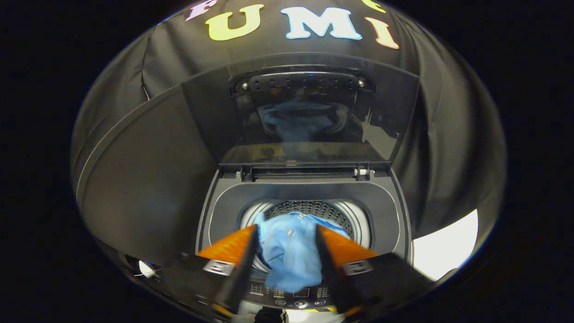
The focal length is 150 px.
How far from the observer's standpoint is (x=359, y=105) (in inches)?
7.43

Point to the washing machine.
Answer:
[222,199]

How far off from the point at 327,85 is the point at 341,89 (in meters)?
0.022

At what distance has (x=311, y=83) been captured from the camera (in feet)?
0.570

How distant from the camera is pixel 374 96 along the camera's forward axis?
173 millimetres

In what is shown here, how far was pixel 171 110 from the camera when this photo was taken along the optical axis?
0.190 meters

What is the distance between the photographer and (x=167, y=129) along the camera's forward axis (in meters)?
0.188

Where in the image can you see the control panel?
(300, 297)

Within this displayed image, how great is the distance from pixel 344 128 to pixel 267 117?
124 mm

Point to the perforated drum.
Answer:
(314, 209)

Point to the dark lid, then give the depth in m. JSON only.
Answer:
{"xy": [309, 112], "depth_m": 0.209}

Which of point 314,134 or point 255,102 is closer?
point 255,102

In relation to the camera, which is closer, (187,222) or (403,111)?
(403,111)

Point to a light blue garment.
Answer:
(291, 259)

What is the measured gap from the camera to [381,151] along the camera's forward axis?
0.798 ft

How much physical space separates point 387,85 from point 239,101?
8.73 inches

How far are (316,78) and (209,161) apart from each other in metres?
0.277

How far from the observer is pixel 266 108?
8.22 inches

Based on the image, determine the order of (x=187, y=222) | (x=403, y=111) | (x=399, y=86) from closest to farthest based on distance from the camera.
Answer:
1. (x=399, y=86)
2. (x=403, y=111)
3. (x=187, y=222)

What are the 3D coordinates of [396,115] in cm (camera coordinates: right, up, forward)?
(17.7, 9.0, 18.5)

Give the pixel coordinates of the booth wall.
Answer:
(144, 180)

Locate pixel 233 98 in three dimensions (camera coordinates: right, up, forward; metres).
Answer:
(-0.080, 0.108, 0.196)

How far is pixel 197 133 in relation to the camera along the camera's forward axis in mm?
263
